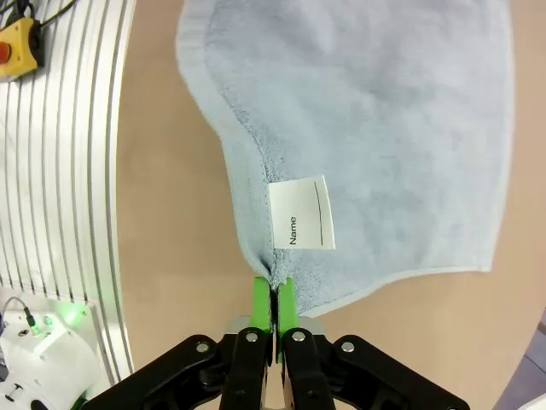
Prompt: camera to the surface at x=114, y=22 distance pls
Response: about 330 millimeters

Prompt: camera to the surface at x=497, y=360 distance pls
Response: about 346 millimeters

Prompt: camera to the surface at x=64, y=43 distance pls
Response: about 328 millimeters

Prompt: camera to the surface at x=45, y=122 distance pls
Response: about 354 millimeters

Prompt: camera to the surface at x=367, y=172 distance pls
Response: about 242 millimeters

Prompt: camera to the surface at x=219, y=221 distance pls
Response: about 265 millimeters

